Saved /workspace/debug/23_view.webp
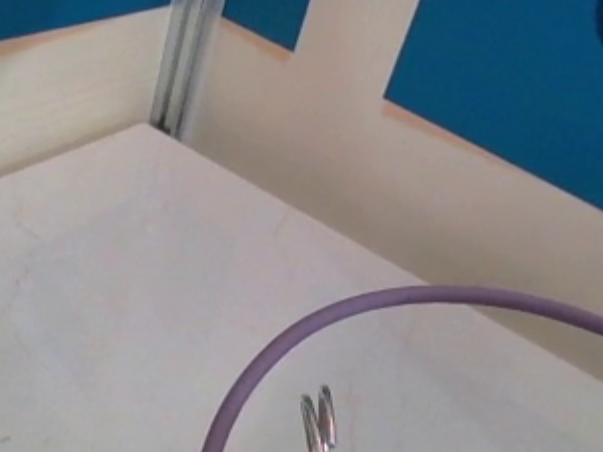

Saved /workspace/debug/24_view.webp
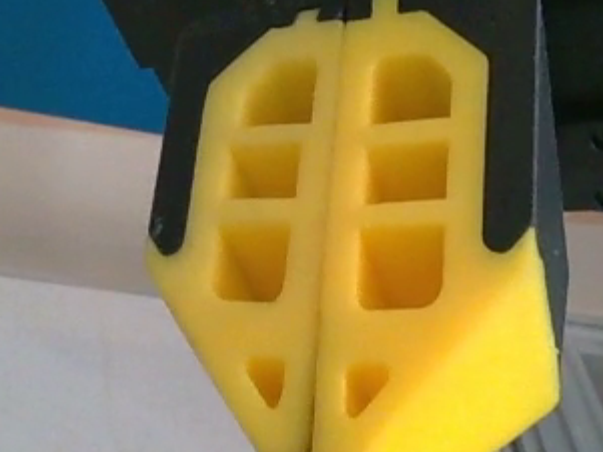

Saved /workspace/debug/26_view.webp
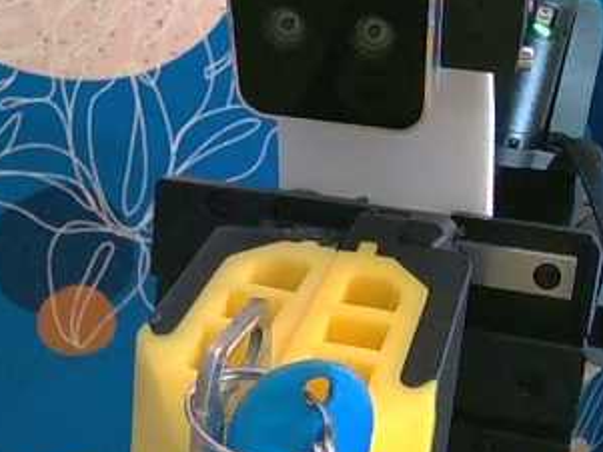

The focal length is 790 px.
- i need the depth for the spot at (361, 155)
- 18.3 cm
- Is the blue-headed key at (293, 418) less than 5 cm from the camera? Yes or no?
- No
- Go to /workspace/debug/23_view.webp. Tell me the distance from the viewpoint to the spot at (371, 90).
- 81.4 cm
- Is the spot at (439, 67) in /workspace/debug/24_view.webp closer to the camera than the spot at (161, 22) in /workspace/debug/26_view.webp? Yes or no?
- Yes
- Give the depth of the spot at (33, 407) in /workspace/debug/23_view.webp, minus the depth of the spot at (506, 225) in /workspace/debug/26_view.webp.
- 35.1 cm
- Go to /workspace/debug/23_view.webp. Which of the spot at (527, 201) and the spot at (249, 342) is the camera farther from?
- The spot at (527, 201)
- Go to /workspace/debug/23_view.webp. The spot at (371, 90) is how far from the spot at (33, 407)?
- 46.1 cm
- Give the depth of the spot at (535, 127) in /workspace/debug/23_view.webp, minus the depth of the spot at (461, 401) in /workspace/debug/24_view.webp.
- 65.4 cm
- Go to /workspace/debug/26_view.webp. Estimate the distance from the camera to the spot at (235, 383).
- 12.1 cm
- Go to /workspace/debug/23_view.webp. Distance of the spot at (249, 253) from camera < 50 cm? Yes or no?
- No
